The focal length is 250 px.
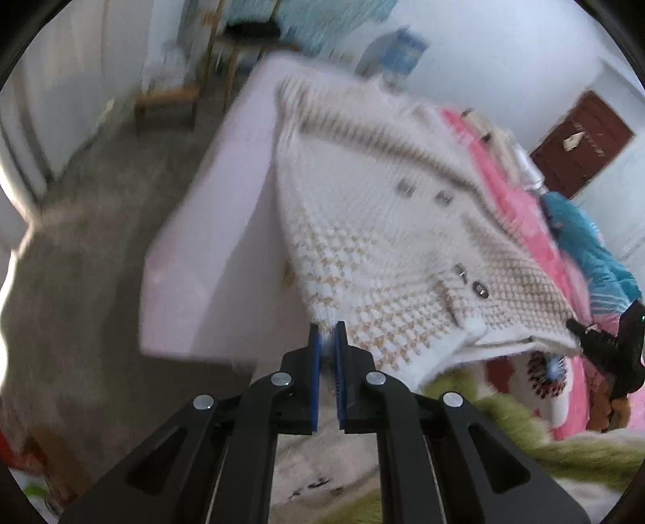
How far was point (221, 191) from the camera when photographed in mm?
237

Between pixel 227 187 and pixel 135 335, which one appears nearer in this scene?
pixel 227 187

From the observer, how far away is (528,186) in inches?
26.90

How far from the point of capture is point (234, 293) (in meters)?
0.206

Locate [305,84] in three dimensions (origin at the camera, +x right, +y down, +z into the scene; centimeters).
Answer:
(-2.9, -32.0, 33.5)

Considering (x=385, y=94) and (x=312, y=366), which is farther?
(x=385, y=94)

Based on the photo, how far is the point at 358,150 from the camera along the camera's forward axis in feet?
1.071

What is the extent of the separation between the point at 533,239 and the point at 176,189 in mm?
1039

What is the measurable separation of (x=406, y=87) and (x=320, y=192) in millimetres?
1683

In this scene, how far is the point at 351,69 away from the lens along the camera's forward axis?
1.325 meters

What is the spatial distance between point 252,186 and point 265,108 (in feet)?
0.540

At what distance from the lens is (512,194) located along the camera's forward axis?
49.2 cm

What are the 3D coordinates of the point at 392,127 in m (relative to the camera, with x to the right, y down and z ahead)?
(0.114, -0.237, 0.348)

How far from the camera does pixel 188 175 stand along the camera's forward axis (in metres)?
0.739

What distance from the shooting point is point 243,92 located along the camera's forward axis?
0.331 metres

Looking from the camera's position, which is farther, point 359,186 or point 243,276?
point 359,186

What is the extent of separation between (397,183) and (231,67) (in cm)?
99.8

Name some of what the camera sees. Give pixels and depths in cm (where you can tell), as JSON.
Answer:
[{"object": "pale lilac board", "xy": [226, 226], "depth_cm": 22.8}, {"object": "brown door", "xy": [581, 145]}, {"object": "wooden stool", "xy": [167, 96], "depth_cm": 65.9}, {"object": "green fluffy mat", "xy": [544, 439]}]
